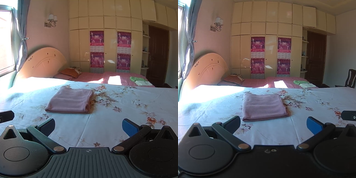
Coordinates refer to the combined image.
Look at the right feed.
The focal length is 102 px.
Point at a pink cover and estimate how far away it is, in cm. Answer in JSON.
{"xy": [263, 82], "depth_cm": 217.5}
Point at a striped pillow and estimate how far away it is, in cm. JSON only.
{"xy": [233, 79], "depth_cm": 195.1}
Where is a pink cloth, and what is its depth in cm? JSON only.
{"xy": [263, 106], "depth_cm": 57.2}
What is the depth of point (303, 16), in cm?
229.9
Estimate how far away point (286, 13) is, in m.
2.259
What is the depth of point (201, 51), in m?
1.190
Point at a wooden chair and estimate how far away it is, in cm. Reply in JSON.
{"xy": [351, 79], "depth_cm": 223.3}
